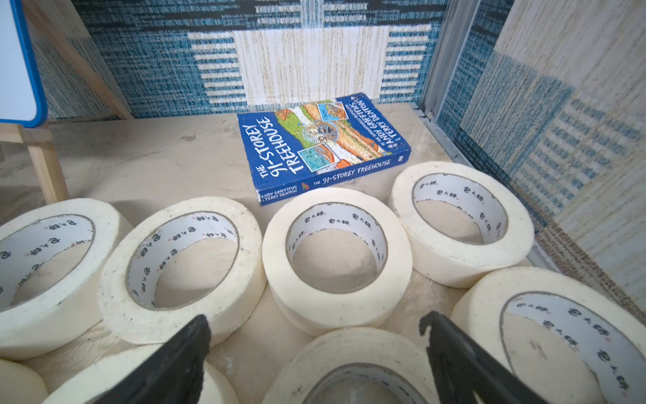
3D distance between point [324, 366] and point [75, 280] - 0.18m
more distant of point [245, 291] / point [418, 375] - point [245, 291]
greater camera distance (point [324, 366], point [380, 14]) - point [380, 14]
